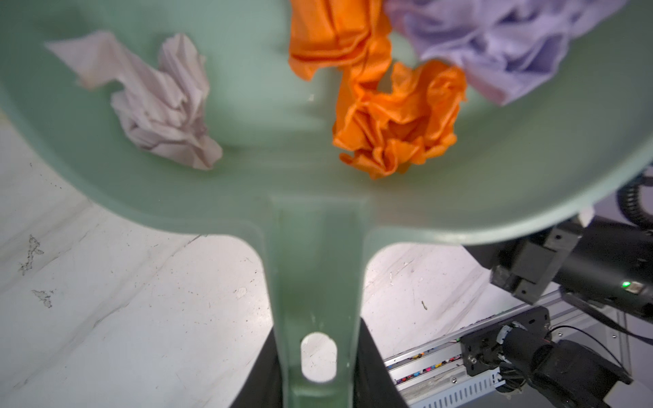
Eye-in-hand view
Quick check: how far is the surface at (489, 388) from the surface at (54, 203)?
A: 496 millimeters
B: 758 millimeters
C: 324 millimeters
B
The surface at (318, 363): more than 180 millimeters from the lens or not?
A: Yes
B: No
A
Between the surface at (54, 203) and the surface at (489, 388), which is at greater depth?
A: the surface at (54, 203)
B: the surface at (489, 388)
B
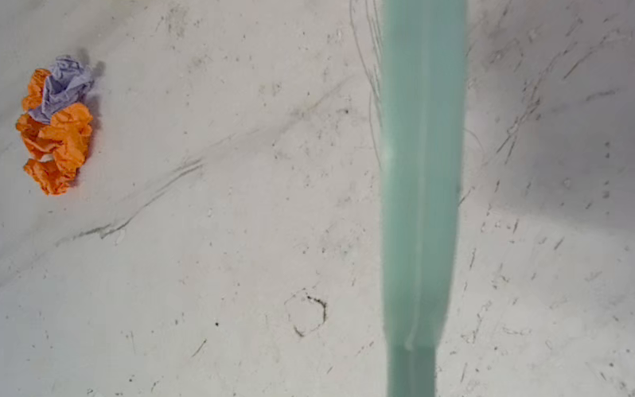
Quick check: how far is the surface at (320, 336) from the surface at (559, 134)?
A: 63 millimeters
B: 275 millimeters
C: 131 millimeters
C
The surface at (313, 285): more than 100 millimeters from the lens or not?
A: No
B: Yes
B
Between the surface at (286, 383) and the surface at (216, 148), which is at greater depth?
A: the surface at (216, 148)
B: the surface at (286, 383)
A
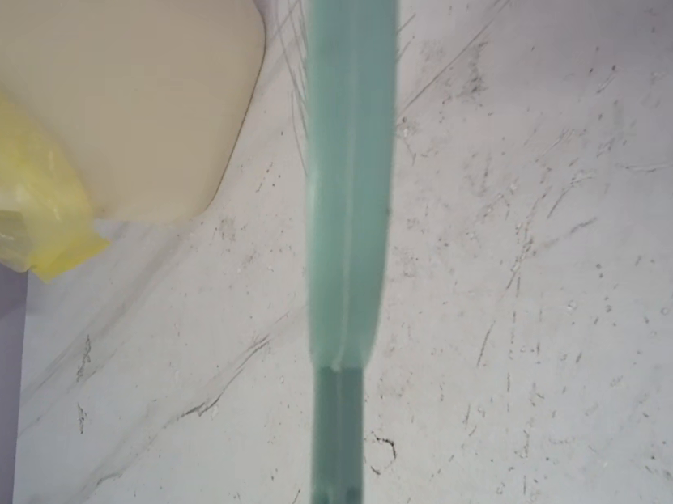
Quick check: how far is the surface at (105, 3) from the surface at (534, 143)?
A: 432 millimeters
B: 242 millimeters
C: 136 millimeters
B
The surface at (534, 143): more than 400 millimeters from the lens or not?
A: No
B: Yes
A
Between the surface at (149, 484) and the surface at (613, 469), which is at greater depth?
A: the surface at (613, 469)
B: the surface at (149, 484)
B
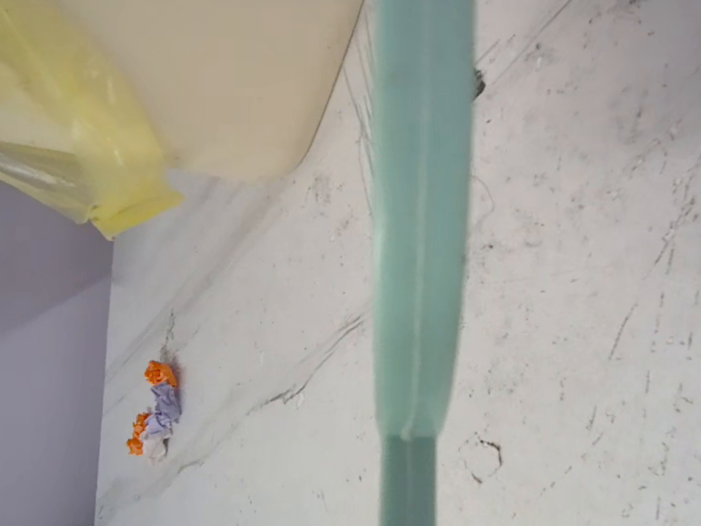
Quick check: how far is the surface at (669, 346) from the surface at (671, 495)?
A: 77 millimeters
B: 120 millimeters
C: 189 millimeters
D: 49 millimeters
D
The surface at (175, 465): more than 800 millimeters from the lens or not?
A: Yes
B: No
B
Between the surface at (669, 346) and the surface at (512, 99), which is at greater depth?
A: the surface at (669, 346)
B: the surface at (512, 99)
B
